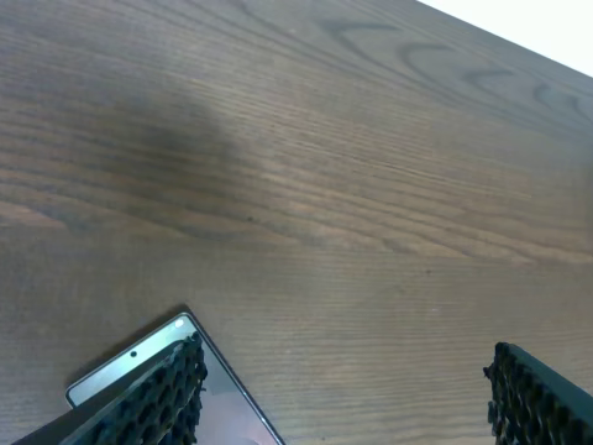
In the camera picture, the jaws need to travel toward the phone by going down.
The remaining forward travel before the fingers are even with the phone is 10.8 centimeters.
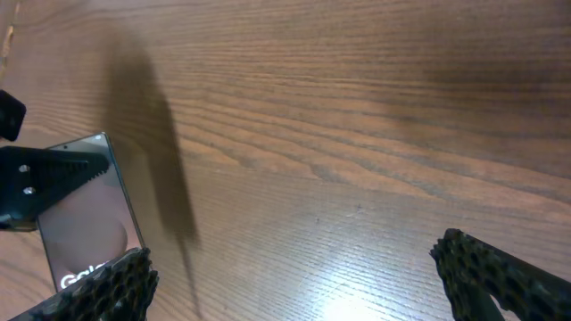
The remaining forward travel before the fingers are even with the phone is 14.5 centimeters.
